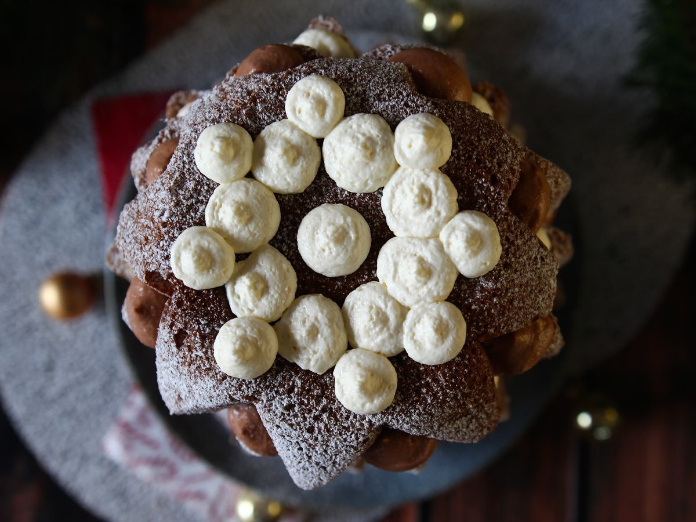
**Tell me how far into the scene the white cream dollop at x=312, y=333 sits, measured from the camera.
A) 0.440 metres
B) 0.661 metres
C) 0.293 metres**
A

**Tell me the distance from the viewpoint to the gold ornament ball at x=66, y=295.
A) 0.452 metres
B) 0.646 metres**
B

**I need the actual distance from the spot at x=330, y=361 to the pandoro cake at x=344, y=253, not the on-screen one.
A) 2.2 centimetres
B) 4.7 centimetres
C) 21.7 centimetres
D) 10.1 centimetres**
B

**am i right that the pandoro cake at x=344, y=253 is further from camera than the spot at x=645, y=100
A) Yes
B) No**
B

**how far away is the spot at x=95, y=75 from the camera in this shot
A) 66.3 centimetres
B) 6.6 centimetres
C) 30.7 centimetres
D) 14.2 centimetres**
A

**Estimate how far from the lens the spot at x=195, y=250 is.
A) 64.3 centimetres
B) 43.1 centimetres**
B

